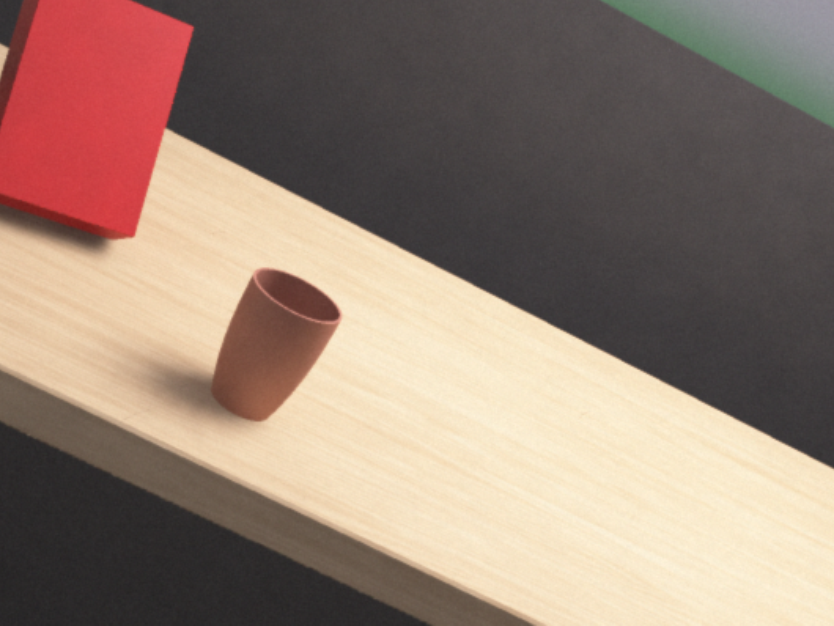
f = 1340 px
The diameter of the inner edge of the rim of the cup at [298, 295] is 52 millimetres.
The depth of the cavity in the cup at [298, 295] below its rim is 66 millimetres.
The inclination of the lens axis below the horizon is 18 degrees.
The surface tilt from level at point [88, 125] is 59 degrees.
